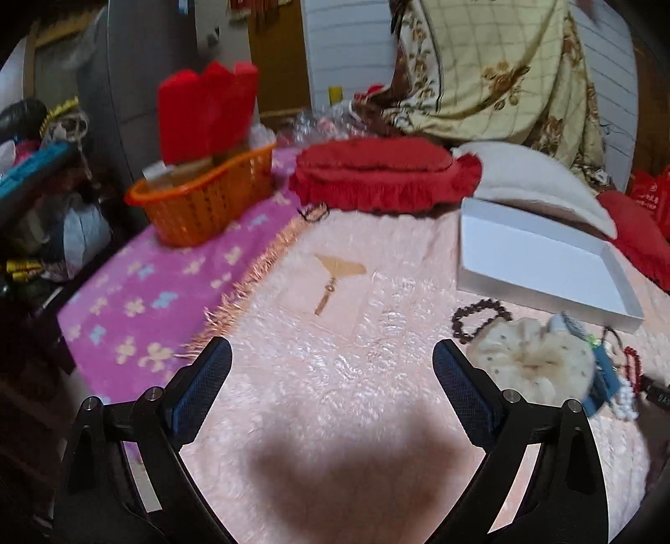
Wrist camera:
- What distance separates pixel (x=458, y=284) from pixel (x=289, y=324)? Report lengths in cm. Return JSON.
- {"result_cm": 19.8}
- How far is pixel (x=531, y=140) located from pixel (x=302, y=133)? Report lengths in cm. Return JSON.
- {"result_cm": 89.3}
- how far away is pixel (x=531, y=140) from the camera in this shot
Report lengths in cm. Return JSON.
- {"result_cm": 68.1}
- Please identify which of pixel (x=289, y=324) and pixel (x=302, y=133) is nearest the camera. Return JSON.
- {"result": "pixel (x=289, y=324)"}
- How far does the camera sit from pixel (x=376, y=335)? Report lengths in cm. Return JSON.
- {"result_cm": 24.3}
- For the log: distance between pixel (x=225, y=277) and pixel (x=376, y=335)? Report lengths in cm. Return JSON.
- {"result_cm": 21.4}
